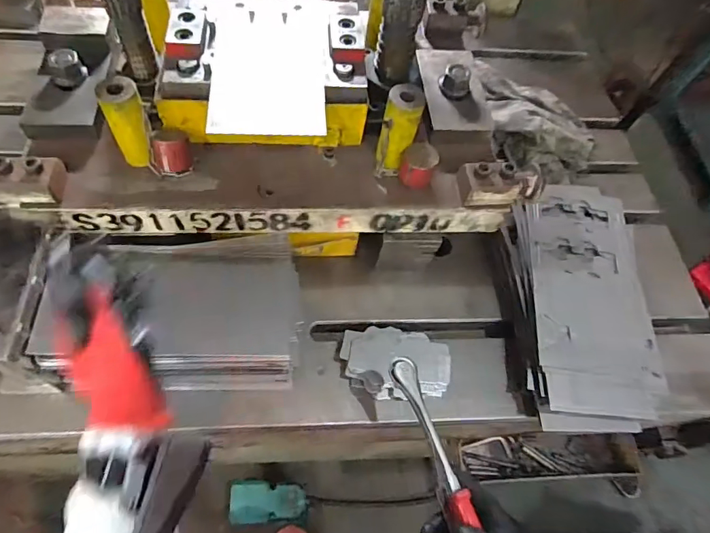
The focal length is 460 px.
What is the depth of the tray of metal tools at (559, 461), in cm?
79.9
